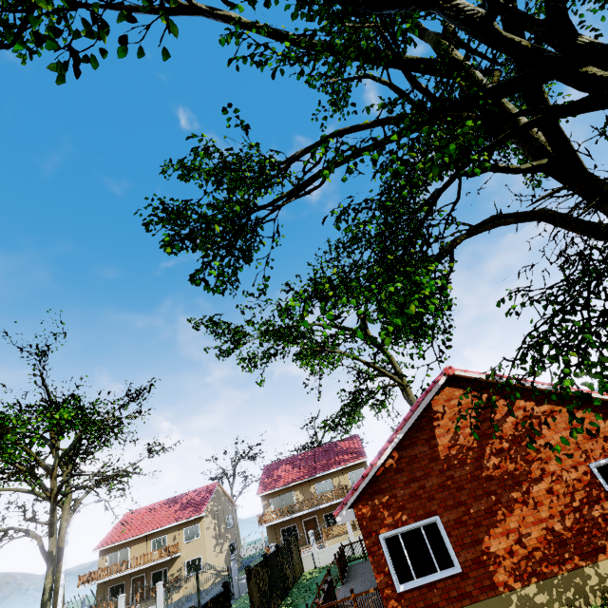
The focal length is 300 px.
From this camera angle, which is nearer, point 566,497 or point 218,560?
point 566,497

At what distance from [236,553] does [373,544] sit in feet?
136

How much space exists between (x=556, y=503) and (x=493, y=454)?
1.95 meters

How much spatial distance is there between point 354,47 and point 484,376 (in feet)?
36.6

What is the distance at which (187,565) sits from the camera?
110ft

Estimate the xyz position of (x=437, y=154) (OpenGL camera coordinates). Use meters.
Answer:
(1.35, 1.51, -3.07)

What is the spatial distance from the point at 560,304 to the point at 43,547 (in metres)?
37.7

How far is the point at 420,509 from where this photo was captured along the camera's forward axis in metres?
9.82

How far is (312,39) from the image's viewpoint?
29.4 ft

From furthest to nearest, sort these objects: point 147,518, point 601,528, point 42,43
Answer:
point 147,518 > point 601,528 > point 42,43

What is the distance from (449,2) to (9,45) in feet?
11.0

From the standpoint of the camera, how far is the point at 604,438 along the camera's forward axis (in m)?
9.88

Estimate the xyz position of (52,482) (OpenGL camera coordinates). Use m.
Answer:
(-21.79, -15.44, -26.36)

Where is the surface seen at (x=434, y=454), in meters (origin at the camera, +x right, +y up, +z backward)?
(4.51, -5.20, -10.49)

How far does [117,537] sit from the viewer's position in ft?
119

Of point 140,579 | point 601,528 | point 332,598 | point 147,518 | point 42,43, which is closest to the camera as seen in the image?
point 42,43

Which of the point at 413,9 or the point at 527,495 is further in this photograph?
the point at 527,495

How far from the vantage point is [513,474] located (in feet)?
32.3

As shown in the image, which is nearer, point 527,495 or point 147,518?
point 527,495

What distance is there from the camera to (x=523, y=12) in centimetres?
499

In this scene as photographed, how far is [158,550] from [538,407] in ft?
129

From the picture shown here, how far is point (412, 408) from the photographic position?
36.7ft

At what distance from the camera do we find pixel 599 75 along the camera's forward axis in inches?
116
